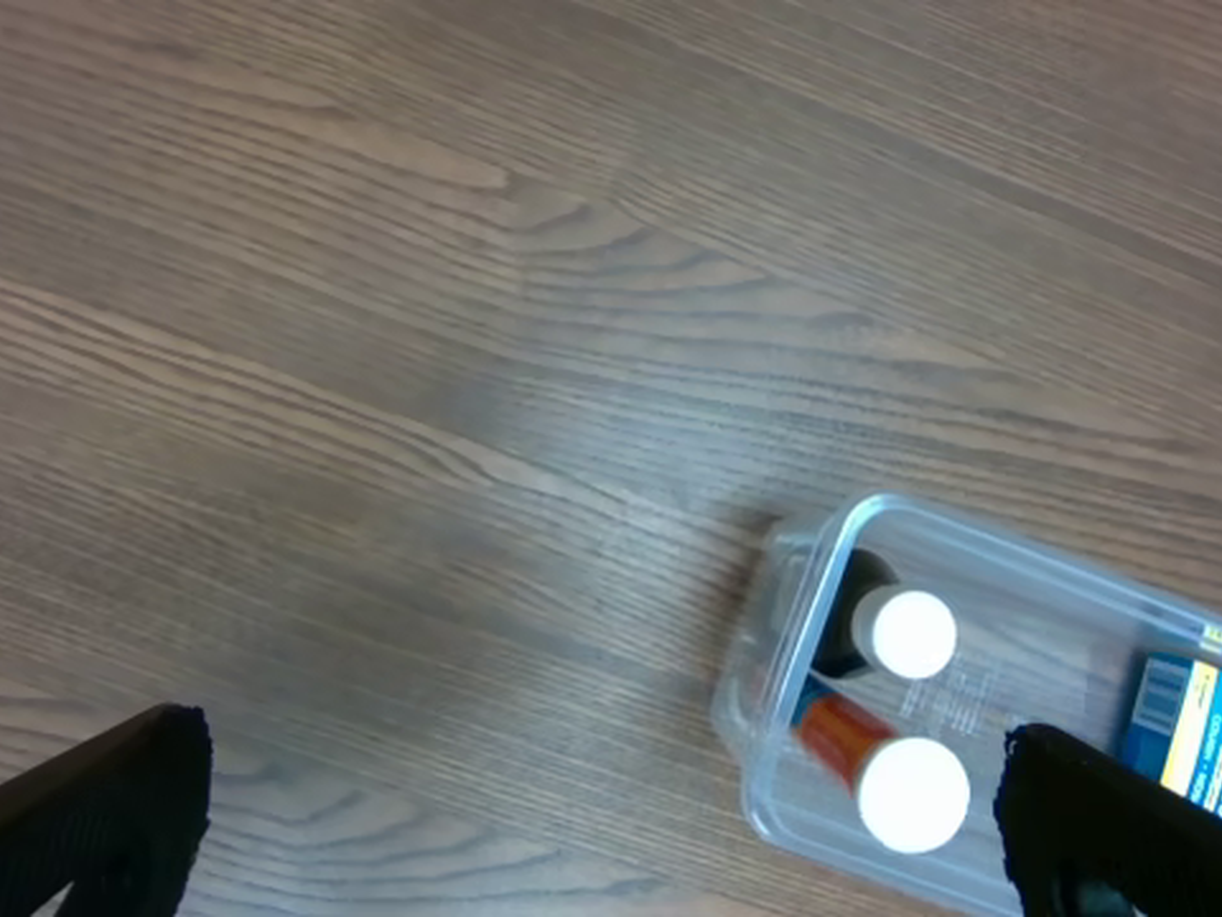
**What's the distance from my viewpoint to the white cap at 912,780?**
25.0 centimetres

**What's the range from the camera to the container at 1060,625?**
40.9 centimetres

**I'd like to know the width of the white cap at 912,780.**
3.4 centimetres

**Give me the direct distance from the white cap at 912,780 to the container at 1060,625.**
20.8 centimetres

